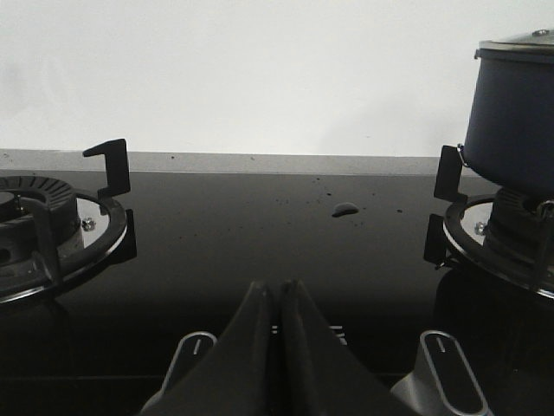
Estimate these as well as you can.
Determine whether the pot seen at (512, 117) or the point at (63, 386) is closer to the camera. the point at (63, 386)
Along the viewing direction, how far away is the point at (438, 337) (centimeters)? about 17 cm
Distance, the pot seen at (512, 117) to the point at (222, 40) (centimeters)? about 35 cm
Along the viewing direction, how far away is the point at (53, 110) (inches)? about 21 in
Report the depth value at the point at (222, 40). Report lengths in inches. about 20 in
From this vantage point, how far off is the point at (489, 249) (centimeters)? about 32 cm
